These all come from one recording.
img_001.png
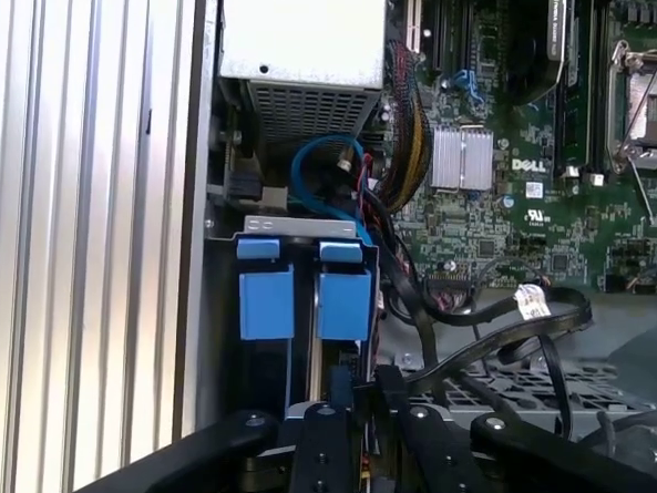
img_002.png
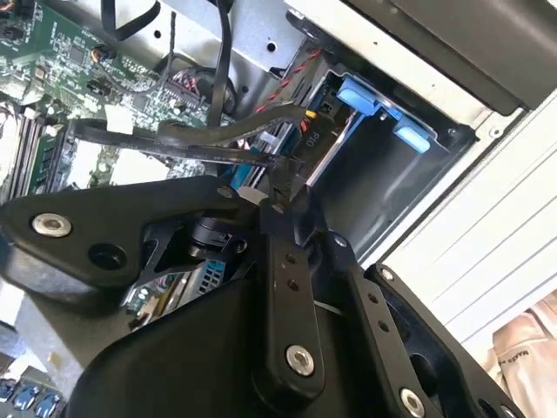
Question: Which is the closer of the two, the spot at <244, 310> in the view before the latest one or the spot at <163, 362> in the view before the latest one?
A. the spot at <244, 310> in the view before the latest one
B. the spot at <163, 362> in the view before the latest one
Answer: A.

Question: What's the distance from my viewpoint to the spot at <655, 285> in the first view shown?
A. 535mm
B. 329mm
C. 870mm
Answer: B.

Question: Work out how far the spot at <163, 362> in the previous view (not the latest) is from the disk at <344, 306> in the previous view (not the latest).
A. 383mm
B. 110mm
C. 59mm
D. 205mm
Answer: D.

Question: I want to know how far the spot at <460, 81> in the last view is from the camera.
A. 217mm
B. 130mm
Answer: B.

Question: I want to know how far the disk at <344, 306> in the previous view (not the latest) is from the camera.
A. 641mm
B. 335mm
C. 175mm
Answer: C.

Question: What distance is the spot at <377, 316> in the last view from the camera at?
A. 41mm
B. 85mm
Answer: B.

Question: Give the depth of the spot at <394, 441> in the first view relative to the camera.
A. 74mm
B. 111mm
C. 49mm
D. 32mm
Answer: B.

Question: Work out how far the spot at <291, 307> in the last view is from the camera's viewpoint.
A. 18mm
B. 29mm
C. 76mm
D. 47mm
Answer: C.

